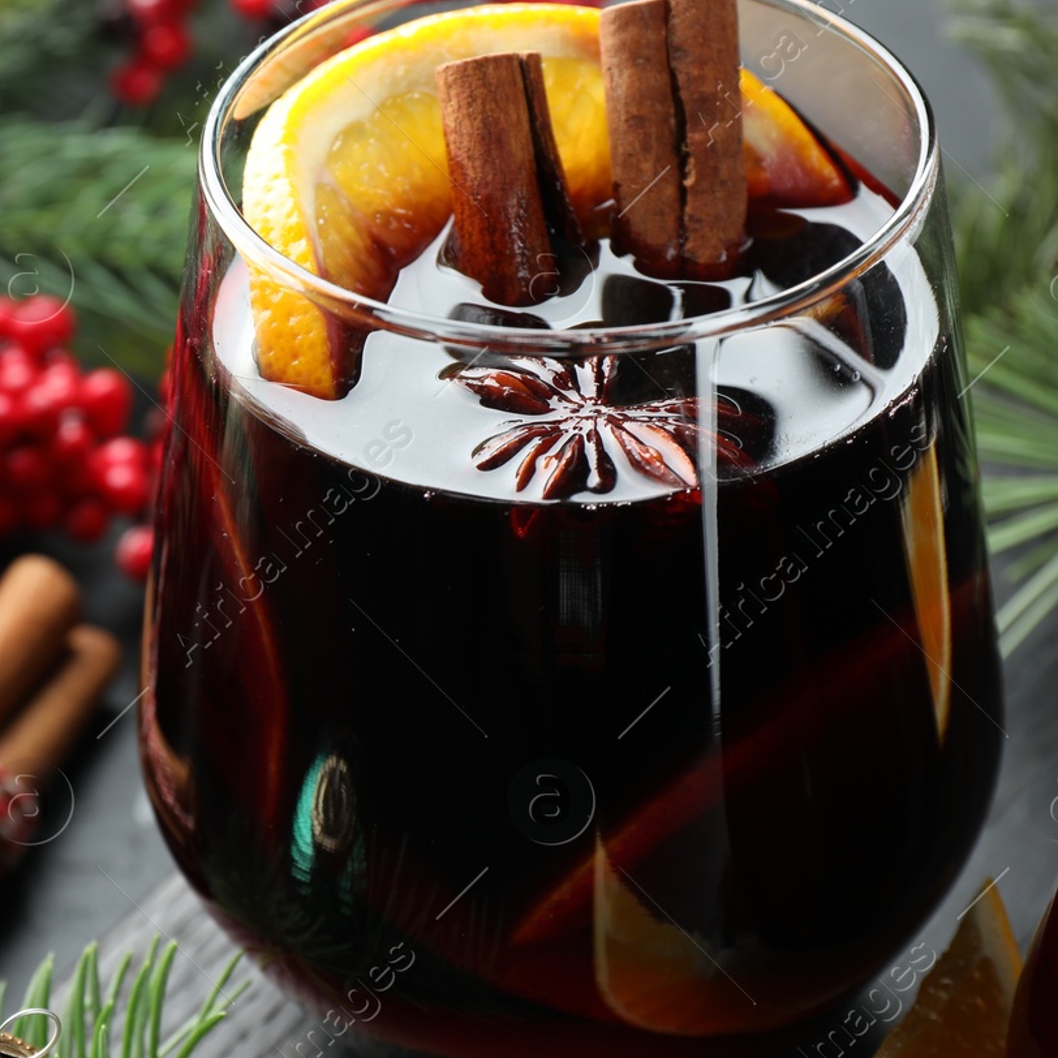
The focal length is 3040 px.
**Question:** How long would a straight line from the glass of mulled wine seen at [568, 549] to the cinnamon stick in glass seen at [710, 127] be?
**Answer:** ~47 millimeters

